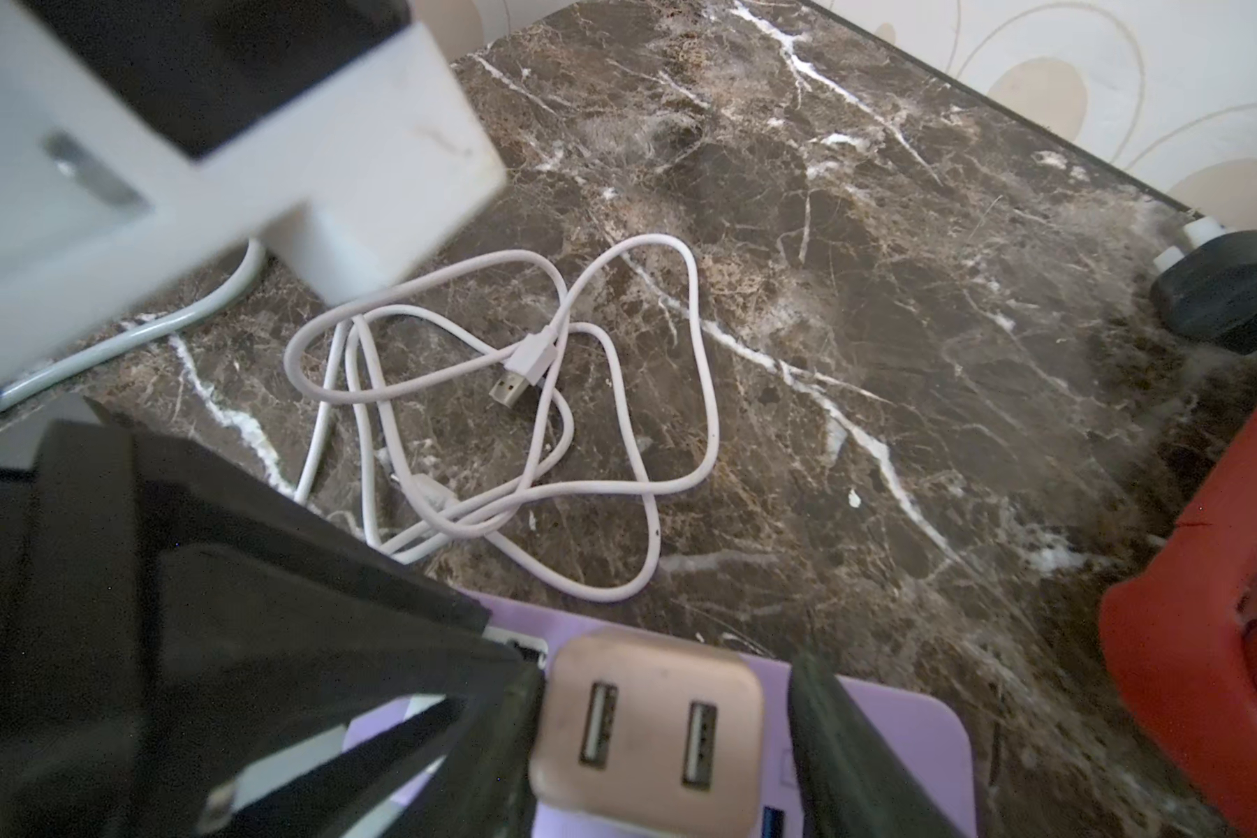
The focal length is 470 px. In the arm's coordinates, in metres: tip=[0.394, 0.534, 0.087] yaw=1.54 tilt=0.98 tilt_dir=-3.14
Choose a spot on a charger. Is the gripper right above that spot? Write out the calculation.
Charger: pixel (647, 732)
Spot straight below the gripper: (671, 683)
Gap right in the picture ≈ -0.004 m
Gap up in the picture ≈ -0.007 m
Picture right, in the arm's axes = (cos(yaw), sin(yaw)) = (cos(1.54), sin(1.54)) = (0.031, 1.000)
Picture up, in the arm's axes = (-sin(yaw), cos(yaw)) = (-1.000, 0.031)
Move = gap right * picture right + gap up * picture up = -0.004 * (0.031, 1.000) + (-0.007) * (-1.000, 0.031) = (0.007, -0.004) m
Goal = tip + move = (0.394, 0.534) + (0.007, -0.004) = (0.401, 0.530) m
Distance to move = sqrt(0.007^2 + (-0.004)^2) = 0.008 m
Lined up (within 0.02 m)? 0.008 < 0.02, so yes
